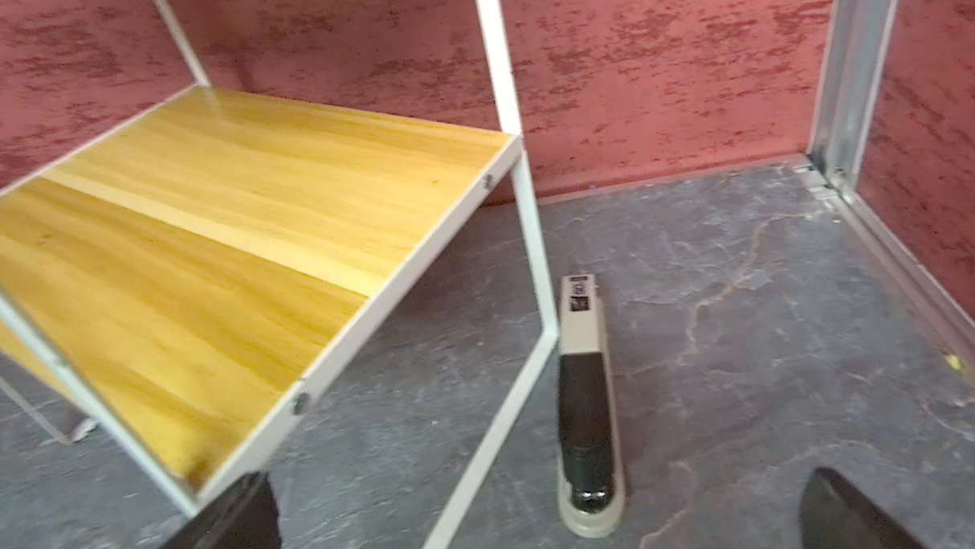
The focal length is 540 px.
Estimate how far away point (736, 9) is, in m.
0.466
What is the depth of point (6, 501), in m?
0.356
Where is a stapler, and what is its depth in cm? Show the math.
Position in the image: (586, 415)
Edge pixels: (556, 406), (615, 405)
Size in the image = √((615 - 556)² + (406 - 405)²) = 59 px
Real size ≈ 3.0 cm
Distance from the camera = focal length · real size / size in the image = 540 · 3.0 / 59 = 27.5 cm
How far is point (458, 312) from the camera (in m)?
0.424
